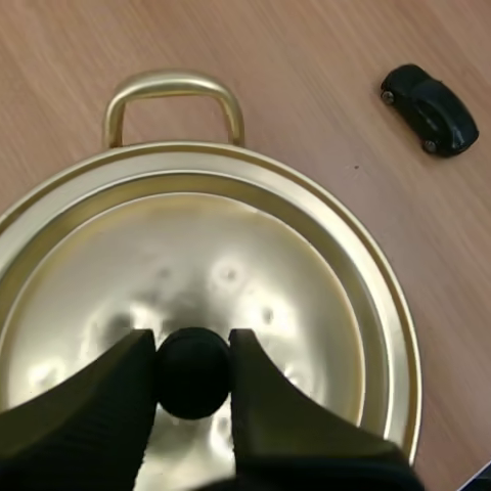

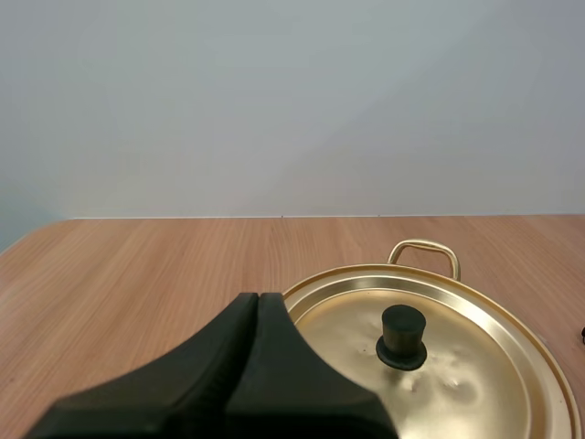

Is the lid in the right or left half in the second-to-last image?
left
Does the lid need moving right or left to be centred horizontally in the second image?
left
